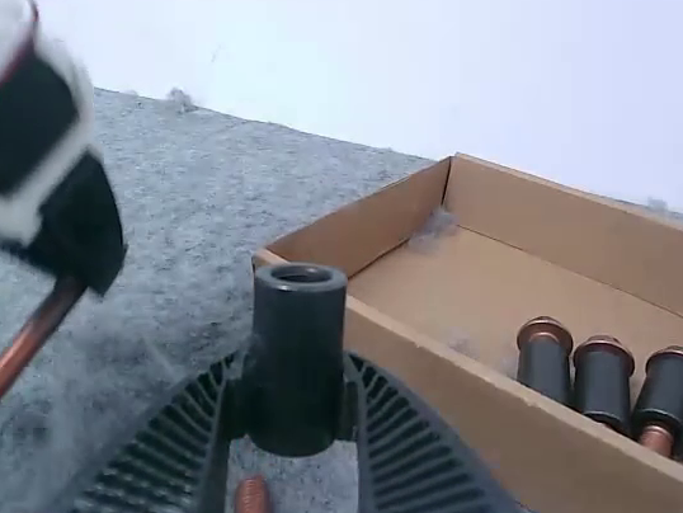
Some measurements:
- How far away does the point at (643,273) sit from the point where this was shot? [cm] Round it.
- 28 cm.
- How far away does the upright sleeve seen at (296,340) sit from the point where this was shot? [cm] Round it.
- 11 cm.
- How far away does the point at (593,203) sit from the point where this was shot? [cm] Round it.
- 28 cm.
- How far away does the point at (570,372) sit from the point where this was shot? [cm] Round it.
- 22 cm.
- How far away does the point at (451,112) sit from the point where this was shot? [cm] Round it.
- 44 cm.
